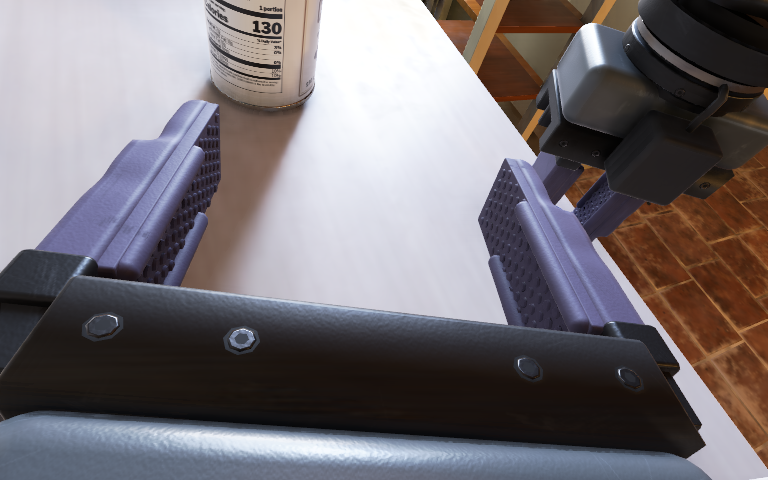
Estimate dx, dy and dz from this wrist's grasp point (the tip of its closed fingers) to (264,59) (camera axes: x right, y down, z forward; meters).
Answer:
(-0.072, -0.095, 0.138)

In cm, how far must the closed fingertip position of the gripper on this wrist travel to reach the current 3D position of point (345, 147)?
17.4

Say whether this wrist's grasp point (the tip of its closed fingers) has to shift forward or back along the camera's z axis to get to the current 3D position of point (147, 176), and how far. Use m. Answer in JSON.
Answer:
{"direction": "back", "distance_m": 0.053}

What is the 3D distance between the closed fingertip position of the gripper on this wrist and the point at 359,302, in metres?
0.115

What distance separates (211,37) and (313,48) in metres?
0.068

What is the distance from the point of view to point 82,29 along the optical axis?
12.99 inches

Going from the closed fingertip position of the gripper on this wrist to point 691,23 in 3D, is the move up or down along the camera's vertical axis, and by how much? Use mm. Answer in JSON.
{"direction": "up", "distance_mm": 58}

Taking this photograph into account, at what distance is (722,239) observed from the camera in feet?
5.971

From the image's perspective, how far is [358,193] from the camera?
0.971 feet

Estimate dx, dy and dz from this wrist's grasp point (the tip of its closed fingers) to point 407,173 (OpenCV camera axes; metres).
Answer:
(0.025, -0.024, 0.166)

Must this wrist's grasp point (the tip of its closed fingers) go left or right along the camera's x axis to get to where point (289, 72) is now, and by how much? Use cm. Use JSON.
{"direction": "left", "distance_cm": 5.9}

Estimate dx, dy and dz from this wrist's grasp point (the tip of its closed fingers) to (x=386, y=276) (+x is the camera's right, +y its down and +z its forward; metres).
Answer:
(0.009, 0.047, 0.111)

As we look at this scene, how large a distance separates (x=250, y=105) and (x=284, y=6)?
7.8cm

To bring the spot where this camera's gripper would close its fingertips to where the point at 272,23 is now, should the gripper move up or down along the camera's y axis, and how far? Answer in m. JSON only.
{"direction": "up", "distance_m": 0.110}

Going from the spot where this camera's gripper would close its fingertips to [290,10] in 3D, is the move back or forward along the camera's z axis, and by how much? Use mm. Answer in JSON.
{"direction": "forward", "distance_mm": 117}

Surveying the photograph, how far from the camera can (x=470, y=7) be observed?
112.7 cm

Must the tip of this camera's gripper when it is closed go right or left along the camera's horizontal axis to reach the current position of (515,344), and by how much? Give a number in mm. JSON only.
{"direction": "right", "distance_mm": 29}

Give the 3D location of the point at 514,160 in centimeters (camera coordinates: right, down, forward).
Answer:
(4.5, -2.7, 15.0)

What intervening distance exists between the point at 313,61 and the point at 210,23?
7.2 cm

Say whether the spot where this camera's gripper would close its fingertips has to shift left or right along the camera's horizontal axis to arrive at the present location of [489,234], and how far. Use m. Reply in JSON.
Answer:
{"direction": "right", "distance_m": 0.045}
